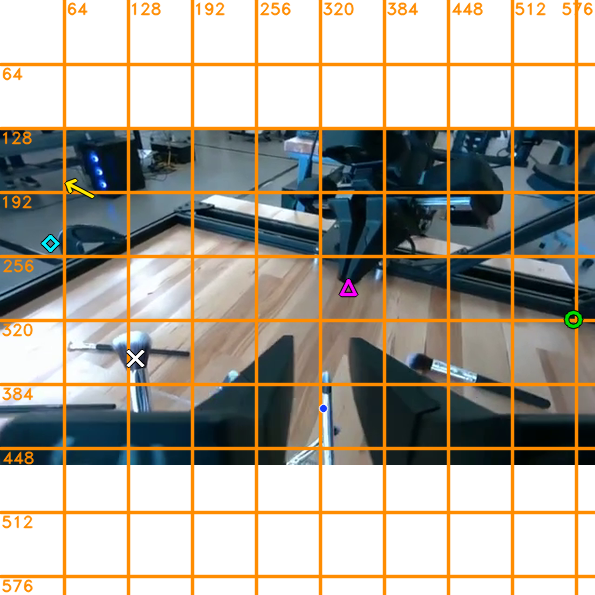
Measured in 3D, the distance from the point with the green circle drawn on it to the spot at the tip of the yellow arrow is 4053 mm.
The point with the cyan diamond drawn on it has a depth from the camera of 2139 mm.
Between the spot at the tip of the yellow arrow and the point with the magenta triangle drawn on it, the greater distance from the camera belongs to the spot at the tip of the yellow arrow.
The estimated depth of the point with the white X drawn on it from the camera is 197 mm.
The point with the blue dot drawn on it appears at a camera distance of 169 mm.
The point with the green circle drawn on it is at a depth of 425 mm.
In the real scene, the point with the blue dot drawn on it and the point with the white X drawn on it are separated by 127 mm, point to point.
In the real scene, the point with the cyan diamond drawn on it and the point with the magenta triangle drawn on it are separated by 2536 mm, point to point.
